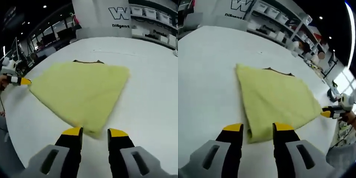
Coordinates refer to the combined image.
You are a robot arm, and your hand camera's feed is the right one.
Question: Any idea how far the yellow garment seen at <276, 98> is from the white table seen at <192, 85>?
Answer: It's about 20 centimeters.

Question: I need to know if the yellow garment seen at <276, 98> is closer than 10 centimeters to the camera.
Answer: no

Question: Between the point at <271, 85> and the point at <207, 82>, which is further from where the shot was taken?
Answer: The point at <271, 85> is the more distant one.

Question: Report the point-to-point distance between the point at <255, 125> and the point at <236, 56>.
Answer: roughly 25 centimeters

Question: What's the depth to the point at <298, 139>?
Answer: I'd estimate 7 centimeters.

